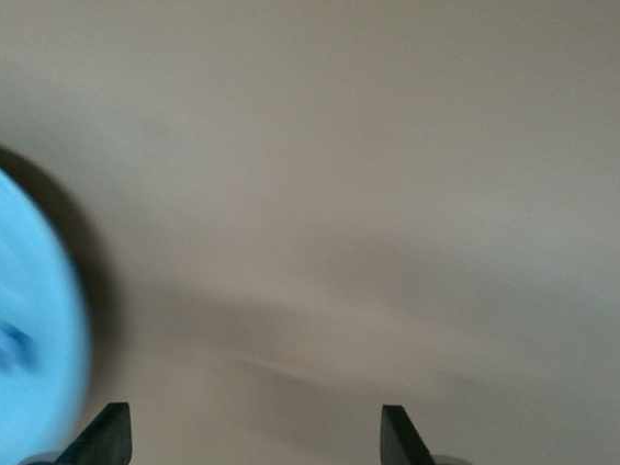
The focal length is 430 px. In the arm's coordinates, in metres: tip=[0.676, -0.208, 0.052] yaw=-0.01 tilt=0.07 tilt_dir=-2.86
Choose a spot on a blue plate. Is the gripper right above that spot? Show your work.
Blue plate: at (7, 317)
Where the gripper would land: (269, 375)
Gap right in the picture ~ -0.136 m
Gap up in the picture ~ 0.033 m
Picture right, in the arm's axes = (cos(yaw), sin(yaw)) = (cos(-0.01), sin(-0.01)) = (1.000, -0.010)
Picture up, in the arm's axes = (-sin(yaw), cos(yaw)) = (0.010, 1.000)
Move = gap right * picture right + gap up * picture up = -0.136 * (1.000, -0.010) + 0.033 * (0.010, 1.000) = (-0.136, 0.034) m
Target = tip + move = (0.676, -0.208) + (-0.136, 0.034) = (0.540, -0.174) m
Length of the move = sqrt((-0.136)**2 + 0.034**2) = 0.140 m
Lined up (within 0.02 m)? 0.140 >= 0.02, so no
